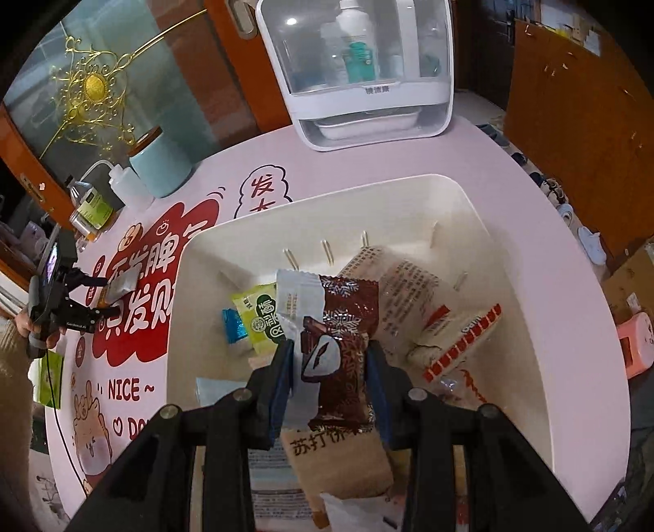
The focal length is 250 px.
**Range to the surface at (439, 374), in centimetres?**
Approximately 13.3 centimetres.

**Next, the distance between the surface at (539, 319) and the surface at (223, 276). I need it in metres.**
Approximately 0.333 metres.

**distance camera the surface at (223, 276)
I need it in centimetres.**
Approximately 24.6 centimetres.

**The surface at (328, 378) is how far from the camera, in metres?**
Approximately 0.103 metres.

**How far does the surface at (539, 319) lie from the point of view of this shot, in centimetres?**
Approximately 18.4 centimetres.

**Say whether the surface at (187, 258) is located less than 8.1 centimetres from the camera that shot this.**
Nope.

